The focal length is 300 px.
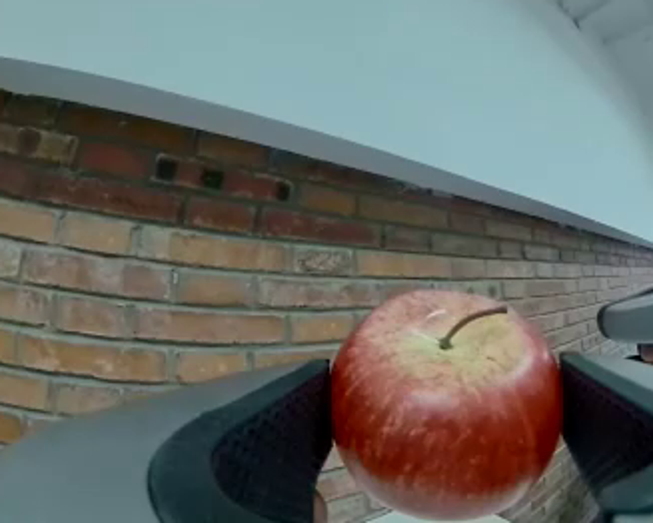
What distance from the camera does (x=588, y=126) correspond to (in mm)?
821

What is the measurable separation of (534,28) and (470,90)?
0.710 m

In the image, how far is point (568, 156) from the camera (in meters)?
0.706

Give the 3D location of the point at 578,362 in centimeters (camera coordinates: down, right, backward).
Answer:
(3.0, 6.2, -5.9)

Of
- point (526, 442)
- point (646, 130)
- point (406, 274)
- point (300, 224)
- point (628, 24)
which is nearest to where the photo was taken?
point (526, 442)

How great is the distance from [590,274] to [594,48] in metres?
1.596

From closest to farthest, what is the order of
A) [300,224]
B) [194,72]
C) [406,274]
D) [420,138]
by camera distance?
1. [194,72]
2. [420,138]
3. [300,224]
4. [406,274]

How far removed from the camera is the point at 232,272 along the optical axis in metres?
0.499

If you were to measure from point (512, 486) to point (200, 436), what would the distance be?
7.0 cm

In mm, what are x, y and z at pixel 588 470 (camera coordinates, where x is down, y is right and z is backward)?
(61, 62, -53)

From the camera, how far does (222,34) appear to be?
0.368 m

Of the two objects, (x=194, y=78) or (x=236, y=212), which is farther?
(x=236, y=212)

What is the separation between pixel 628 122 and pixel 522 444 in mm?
2365

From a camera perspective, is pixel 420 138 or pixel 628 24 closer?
pixel 420 138

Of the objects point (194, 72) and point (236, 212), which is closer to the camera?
point (194, 72)

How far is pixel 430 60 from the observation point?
50.8 centimetres

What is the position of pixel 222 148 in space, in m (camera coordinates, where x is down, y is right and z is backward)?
(-0.179, -0.179, -0.505)

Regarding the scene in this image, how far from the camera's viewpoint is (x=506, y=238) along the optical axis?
0.728 meters

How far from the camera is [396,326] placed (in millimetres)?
80

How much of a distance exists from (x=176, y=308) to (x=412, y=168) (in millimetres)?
440

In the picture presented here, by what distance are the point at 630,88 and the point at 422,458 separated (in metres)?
3.223

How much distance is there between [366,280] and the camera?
57.6cm

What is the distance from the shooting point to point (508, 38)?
0.656m
